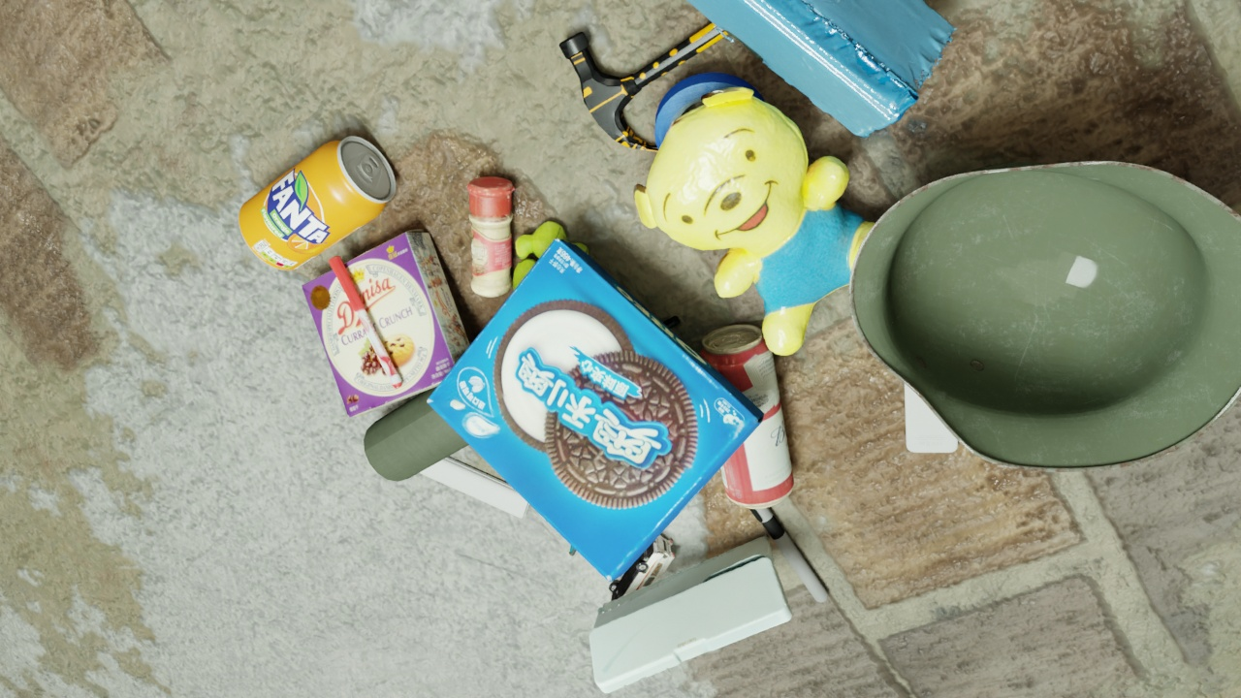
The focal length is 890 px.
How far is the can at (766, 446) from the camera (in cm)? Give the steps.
Opposite edges: (731, 324), (762, 508)
Real size across the view: about 17.4 cm
Size in pixels = sqrt((762 - 731)^2 + (508 - 324)^2) = 187 px
Distance = focal length * real size / size in pixels = 890 * 17.4 / 187 = 82.8 cm
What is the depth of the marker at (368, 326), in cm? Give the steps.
Opposite edges: (334, 256), (398, 387)
Real size across the view: about 14.1 cm
Size in pixels = sqrt((398 - 334)^2 + (387 - 256)^2) = 146 px
Distance = focal length * real size / size in pixels = 890 * 14.1 / 146 = 86.0 cm
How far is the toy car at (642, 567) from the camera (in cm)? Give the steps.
Opposite edges: (612, 600), (673, 541)
Real size across the view: about 9.2 cm
Size in pixels = sqrt((673 - 612)^2 + (600 - 541)^2) = 85 px
Distance = focal length * real size / size in pixels = 890 * 9.2 / 85 = 96.3 cm
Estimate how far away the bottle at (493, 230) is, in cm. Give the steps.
Opposite edges: (490, 176), (490, 298)
Real size across the view: about 11.4 cm
Size in pixels = 298 - 176 = 122 px
Distance = focal length * real size / size in pixels = 890 * 11.4 / 122 = 83.2 cm
